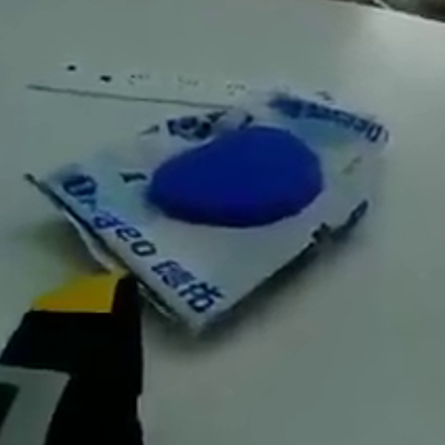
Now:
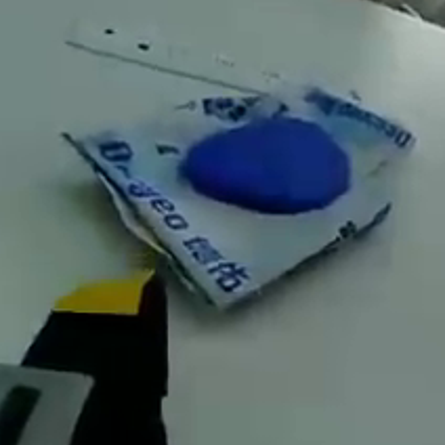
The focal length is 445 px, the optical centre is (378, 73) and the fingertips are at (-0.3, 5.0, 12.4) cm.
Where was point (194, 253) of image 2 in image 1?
[164, 278]
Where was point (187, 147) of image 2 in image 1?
[153, 172]
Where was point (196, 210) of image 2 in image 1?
[164, 234]
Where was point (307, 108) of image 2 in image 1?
[272, 114]
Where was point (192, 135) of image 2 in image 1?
[157, 159]
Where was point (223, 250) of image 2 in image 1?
[194, 271]
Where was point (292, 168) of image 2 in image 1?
[262, 178]
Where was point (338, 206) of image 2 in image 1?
[313, 210]
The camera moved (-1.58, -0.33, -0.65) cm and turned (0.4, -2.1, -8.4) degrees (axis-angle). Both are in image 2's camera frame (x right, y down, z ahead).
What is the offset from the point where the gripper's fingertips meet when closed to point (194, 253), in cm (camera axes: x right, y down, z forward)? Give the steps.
In image 1: (164, 278)
Lens distortion: too large to triangulate
Depth by eye ≈ 15.6 cm
Right of the camera ≈ -7.3 cm
Down from the camera ≈ 7.2 cm
From the fingertips = (right, down, depth) − fingertips = (-7.3, 7.2, 15.6) − (-0.3, 5.0, 12.4) = (-7.0, 2.2, 3.2) cm
Between the fingers? no
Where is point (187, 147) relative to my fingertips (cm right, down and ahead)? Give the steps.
In image 1: (153, 172)
Lens distortion: too large to triangulate
Depth by eye ≈ 22.3 cm
Right of the camera ≈ -10.3 cm
Down from the camera ≈ 4.0 cm
From the fingertips = (right, down, depth) − fingertips = (-10.3, 4.0, 22.3) − (-0.3, 5.0, 12.4) = (-10.0, -1.0, 9.9) cm
Between the fingers? no
